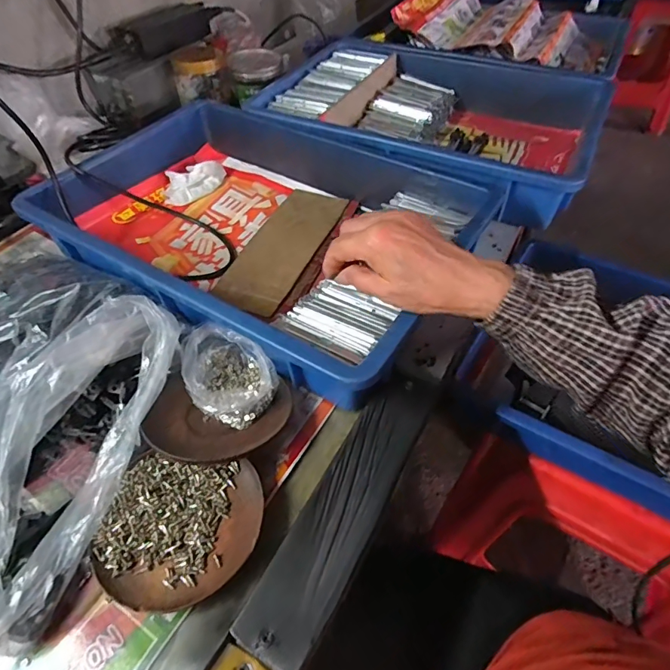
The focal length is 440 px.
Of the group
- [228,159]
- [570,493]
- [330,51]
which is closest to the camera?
[570,493]

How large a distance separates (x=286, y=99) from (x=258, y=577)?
1.930 ft

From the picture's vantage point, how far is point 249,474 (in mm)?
327

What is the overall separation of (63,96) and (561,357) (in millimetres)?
709

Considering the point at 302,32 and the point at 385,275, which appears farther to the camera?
the point at 302,32

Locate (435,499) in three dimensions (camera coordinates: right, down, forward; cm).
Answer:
(22.0, 35.8, 97.1)

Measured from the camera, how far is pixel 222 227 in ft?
1.773

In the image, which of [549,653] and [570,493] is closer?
[549,653]

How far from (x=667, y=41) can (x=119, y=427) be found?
9.223 ft

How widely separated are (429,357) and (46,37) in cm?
63.9

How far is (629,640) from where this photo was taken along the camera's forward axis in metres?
0.361

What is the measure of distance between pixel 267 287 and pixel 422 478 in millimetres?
750

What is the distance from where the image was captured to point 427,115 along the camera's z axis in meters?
0.647

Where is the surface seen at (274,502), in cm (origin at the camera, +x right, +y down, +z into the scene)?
(-4.5, 12.5, 33.3)

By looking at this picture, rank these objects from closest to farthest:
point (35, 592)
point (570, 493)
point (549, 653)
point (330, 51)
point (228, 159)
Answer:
point (35, 592) → point (549, 653) → point (570, 493) → point (228, 159) → point (330, 51)

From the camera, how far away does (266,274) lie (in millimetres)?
467

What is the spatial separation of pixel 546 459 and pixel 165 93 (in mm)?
702

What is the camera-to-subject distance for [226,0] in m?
0.794

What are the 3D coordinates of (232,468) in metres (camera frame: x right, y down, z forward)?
(-0.077, 0.101, 0.336)

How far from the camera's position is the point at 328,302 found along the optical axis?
16.34 inches

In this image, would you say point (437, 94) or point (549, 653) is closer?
point (549, 653)

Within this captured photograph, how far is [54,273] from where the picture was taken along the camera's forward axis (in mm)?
430

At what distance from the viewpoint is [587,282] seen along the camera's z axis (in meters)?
0.297
